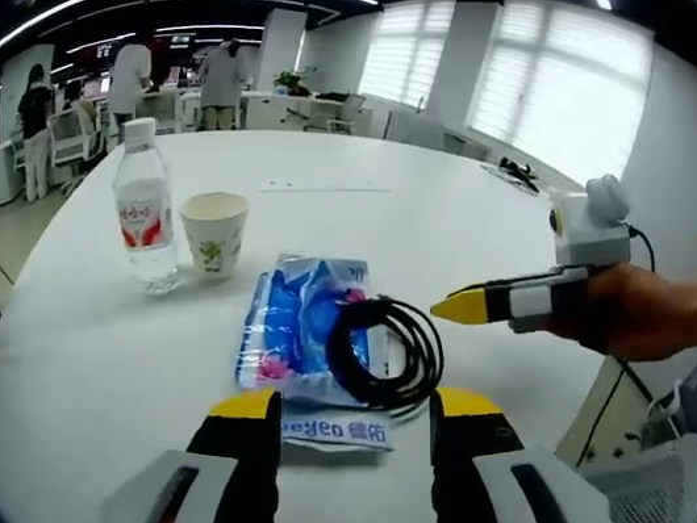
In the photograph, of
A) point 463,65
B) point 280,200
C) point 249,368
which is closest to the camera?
point 249,368

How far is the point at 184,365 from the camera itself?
199mm

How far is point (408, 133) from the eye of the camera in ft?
6.14

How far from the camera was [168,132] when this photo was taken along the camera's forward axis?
6.244 feet

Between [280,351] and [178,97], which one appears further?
[178,97]

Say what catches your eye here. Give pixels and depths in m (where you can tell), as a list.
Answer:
- black cable [383, 351]
- blue packet [299, 338]: 0.212 m

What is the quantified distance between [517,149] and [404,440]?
282.6 centimetres

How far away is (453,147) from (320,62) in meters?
5.00

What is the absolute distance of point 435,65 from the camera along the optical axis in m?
2.85

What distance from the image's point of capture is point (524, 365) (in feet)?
0.89

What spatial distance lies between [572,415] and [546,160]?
256.2 centimetres

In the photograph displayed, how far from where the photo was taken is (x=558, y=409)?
22.1 cm

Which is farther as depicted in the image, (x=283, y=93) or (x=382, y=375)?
(x=283, y=93)

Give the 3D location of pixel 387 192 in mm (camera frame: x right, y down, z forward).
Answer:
(88, -158, 619)

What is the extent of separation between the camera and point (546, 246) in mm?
625

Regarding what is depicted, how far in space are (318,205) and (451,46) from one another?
350.8 cm

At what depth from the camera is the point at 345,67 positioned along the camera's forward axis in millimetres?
4484

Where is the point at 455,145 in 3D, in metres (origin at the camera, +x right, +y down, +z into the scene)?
(0.944, -1.041, 2.195)
